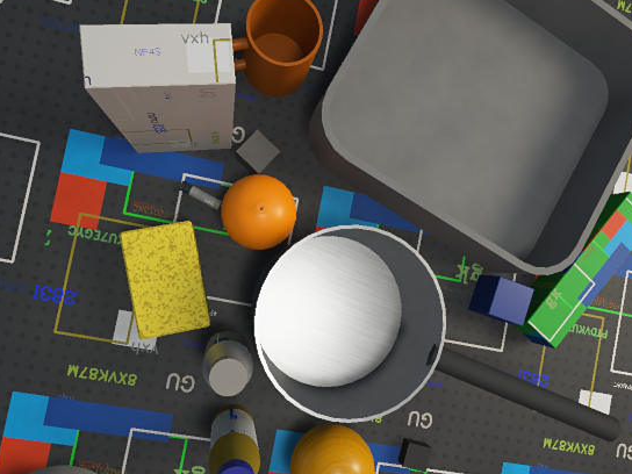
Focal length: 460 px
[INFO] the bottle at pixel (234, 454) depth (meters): 0.362
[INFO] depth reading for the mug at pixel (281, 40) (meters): 0.491
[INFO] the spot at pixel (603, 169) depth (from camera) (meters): 0.506
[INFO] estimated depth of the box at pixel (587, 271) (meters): 0.510
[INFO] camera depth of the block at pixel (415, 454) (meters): 0.489
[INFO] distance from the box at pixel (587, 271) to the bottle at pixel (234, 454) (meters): 0.408
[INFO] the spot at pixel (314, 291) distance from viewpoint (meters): 0.486
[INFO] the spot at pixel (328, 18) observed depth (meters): 0.506
